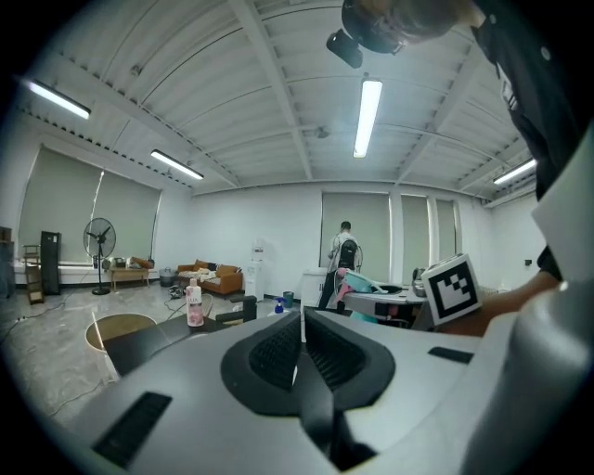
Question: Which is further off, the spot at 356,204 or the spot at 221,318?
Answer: The spot at 356,204

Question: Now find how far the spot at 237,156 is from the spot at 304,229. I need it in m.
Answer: ~2.01 metres

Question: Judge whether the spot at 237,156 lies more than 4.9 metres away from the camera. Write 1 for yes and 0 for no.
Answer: 0

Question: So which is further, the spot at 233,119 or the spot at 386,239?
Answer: The spot at 386,239

